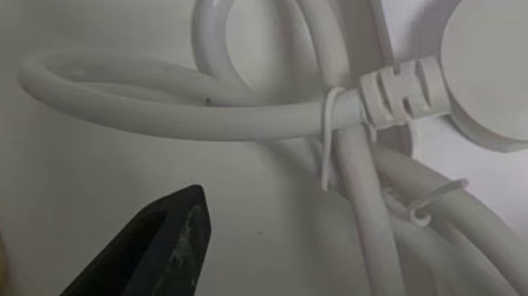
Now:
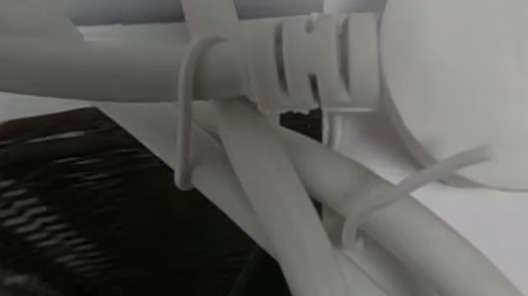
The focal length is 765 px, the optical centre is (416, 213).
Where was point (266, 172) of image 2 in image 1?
moved
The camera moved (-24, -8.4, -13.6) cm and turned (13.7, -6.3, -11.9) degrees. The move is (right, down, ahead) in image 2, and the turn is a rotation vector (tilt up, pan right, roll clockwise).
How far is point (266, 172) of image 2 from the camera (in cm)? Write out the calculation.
Same point in image 1: it moved, so can't triangulate
Estimated depth ≈ 9.1 cm
